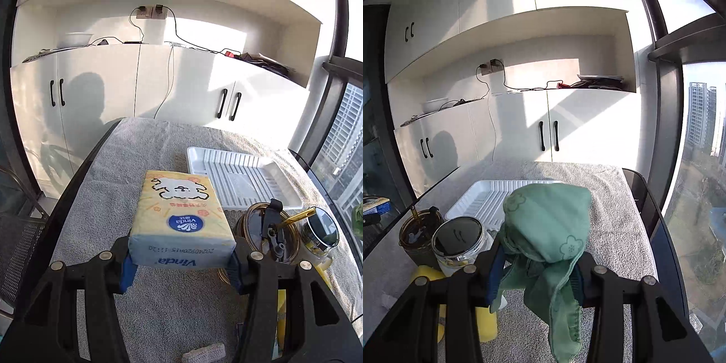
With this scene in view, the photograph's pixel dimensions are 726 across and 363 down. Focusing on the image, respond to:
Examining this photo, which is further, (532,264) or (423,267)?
(423,267)

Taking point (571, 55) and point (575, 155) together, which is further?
point (571, 55)

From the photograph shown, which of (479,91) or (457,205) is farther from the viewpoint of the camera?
(479,91)

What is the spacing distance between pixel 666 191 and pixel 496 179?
2.338 ft

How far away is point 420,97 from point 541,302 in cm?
155.4

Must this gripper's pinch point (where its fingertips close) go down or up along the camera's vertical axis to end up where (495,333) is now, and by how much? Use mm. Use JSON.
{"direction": "down", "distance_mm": 133}

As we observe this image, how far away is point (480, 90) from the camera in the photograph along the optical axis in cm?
103.6

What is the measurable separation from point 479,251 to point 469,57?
1310 mm

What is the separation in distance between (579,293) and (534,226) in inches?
1.61

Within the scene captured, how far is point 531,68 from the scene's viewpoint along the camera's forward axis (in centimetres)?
91.8

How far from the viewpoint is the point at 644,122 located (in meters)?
0.585

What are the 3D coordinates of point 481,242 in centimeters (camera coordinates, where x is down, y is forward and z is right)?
(6.9, 17.6, -7.1)

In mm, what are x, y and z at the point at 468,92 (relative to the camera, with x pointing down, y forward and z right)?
(-672, 1052, -546)

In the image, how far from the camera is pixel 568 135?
690 millimetres

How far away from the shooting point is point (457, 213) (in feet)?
1.269

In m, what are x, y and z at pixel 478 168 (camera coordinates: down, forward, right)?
(-0.054, 0.669, -0.270)

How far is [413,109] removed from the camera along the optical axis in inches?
36.71

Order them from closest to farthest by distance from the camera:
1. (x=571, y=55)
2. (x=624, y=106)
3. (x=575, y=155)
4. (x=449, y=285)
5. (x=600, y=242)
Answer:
(x=449, y=285) → (x=600, y=242) → (x=624, y=106) → (x=575, y=155) → (x=571, y=55)

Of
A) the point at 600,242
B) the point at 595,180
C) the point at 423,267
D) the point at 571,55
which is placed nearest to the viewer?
the point at 423,267

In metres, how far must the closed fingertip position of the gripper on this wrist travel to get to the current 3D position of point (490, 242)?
0.102

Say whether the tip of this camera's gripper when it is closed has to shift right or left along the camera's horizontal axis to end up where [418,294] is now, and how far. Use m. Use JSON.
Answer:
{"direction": "left", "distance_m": 0.049}

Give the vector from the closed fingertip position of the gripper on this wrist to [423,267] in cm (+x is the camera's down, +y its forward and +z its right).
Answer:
(7.7, 5.5, -16.9)

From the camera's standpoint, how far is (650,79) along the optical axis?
0.495 m

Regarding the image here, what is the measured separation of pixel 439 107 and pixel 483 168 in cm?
63.4

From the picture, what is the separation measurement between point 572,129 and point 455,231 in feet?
1.984

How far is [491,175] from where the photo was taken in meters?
0.600

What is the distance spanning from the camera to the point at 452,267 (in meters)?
0.159
